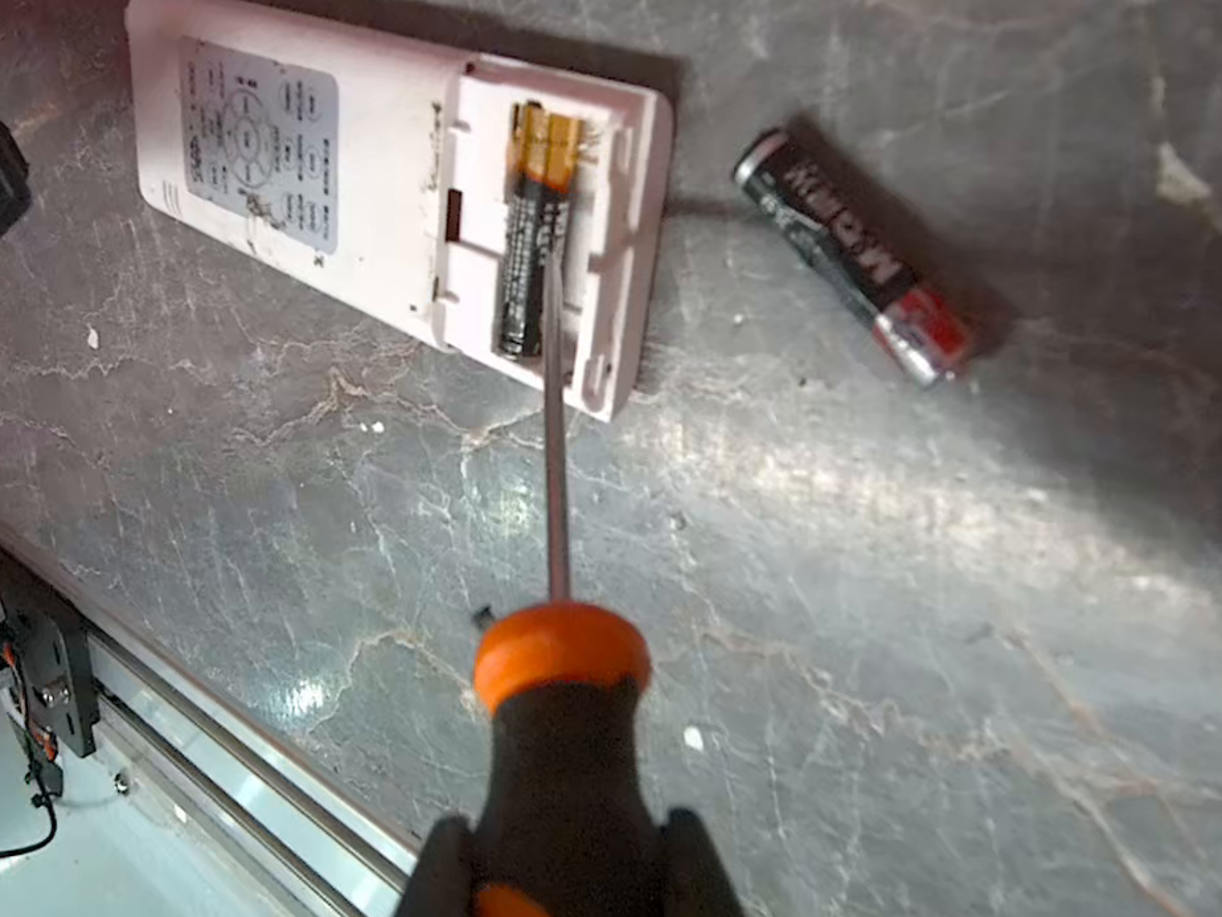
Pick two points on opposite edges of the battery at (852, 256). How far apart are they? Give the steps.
Real size ≈ 4.2 cm
Endpoints: (751, 146), (957, 370)
Size in the image = √((957 - 751)² + (370 - 146)²) = 304 px
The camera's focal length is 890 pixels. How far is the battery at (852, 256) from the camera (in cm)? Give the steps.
Distance from the camera = focal length · real size / size in the image = 890 · 4.2 / 304 = 12.3 cm
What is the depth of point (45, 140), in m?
0.312
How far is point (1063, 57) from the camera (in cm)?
11.4
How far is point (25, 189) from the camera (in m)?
0.168
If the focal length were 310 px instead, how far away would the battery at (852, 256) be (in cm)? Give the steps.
Distance from the camera = focal length · real size / size in the image = 310 · 4.2 / 304 = 4.3 cm
